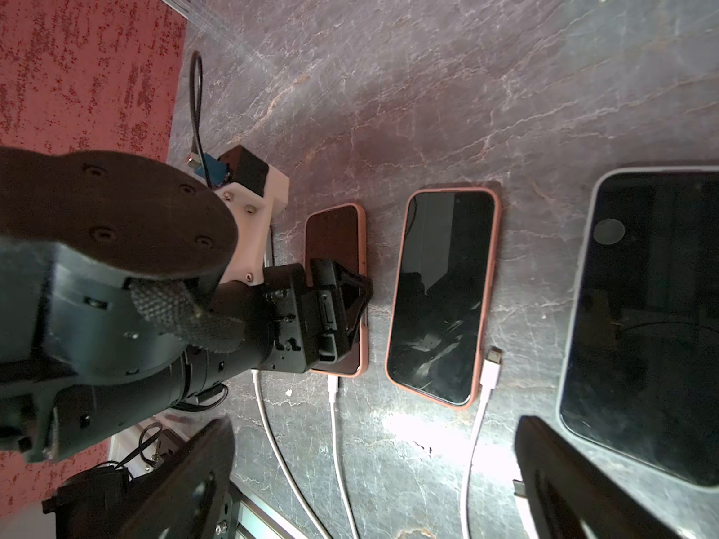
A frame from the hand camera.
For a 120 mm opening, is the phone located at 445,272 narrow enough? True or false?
True.
